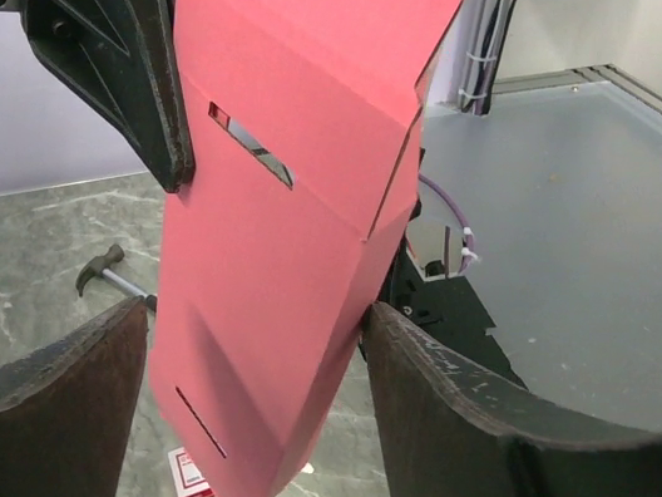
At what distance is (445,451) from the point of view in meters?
0.082

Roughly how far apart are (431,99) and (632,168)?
273 millimetres

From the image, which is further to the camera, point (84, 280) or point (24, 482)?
point (84, 280)

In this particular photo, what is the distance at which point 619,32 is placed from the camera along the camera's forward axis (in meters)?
1.061

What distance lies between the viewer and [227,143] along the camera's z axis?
0.435ft

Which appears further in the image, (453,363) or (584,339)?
(584,339)

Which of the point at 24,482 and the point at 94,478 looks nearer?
the point at 24,482

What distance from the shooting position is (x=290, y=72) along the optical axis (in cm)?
10.9

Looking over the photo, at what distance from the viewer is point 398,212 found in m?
0.109

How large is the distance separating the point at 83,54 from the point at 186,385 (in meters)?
0.123

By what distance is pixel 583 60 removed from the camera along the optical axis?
106.7 centimetres

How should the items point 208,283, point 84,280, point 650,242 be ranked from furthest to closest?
point 650,242
point 84,280
point 208,283

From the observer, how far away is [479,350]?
18.93 inches

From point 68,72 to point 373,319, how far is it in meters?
0.123

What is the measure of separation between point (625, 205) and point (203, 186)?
2.040 feet

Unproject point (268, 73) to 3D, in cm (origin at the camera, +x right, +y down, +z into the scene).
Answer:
(-1.3, -3.7, 11.4)

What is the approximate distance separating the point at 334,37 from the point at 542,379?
1.399ft

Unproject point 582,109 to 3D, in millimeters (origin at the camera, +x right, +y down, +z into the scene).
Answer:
(362, -201, 819)

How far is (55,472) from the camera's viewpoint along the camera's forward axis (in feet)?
0.278

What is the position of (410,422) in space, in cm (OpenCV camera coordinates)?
(1.4, 3.2, 10.2)

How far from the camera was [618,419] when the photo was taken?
0.439 meters

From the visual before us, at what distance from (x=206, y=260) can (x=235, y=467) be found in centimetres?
8.1

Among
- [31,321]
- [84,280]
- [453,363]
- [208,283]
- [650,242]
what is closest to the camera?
[453,363]
